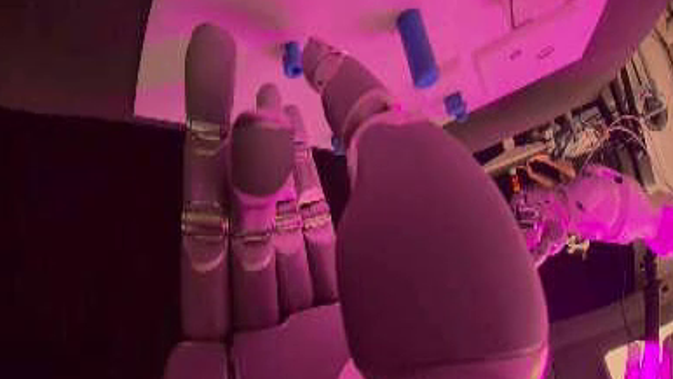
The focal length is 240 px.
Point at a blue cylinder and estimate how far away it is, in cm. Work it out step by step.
Pixel: (410, 25)
Endpoints: (404, 11), (429, 87)
Apparent span = sqrt((429 - 404)^2 + (87 - 11)^2) = 80 px
Real span: about 4.2 cm
Distance from the camera = focal length * real span / apparent span = 240 * 4.2 / 80 = 12.6 cm
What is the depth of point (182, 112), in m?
0.17
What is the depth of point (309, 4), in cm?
12.1
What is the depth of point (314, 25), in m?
0.14
